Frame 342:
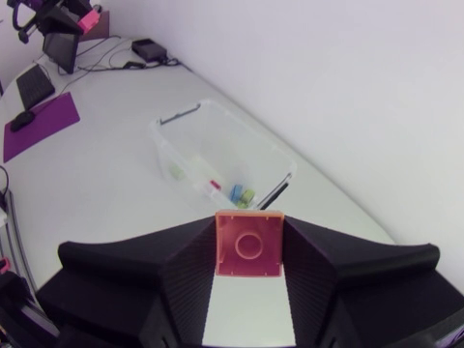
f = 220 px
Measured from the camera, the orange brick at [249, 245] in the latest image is 9.6 cm away.
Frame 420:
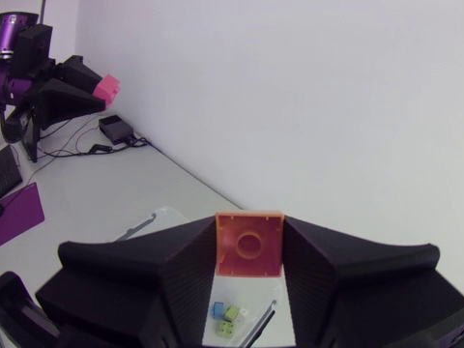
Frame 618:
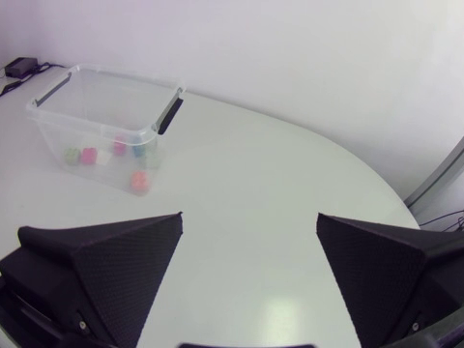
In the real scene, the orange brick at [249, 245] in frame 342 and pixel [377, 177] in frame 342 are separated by 64.3 cm, point to point.
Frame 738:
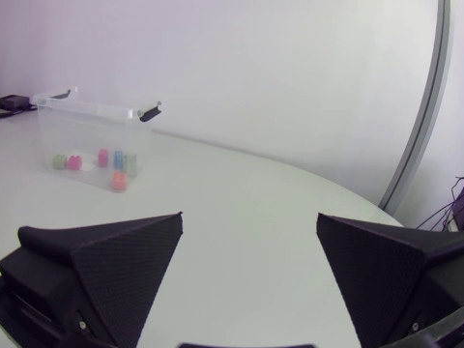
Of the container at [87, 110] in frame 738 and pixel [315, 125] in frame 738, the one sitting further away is pixel [315, 125] in frame 738.
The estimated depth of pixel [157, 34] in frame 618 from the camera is 56.0 cm.
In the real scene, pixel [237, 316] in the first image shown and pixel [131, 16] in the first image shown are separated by 182.0 cm, point to point.
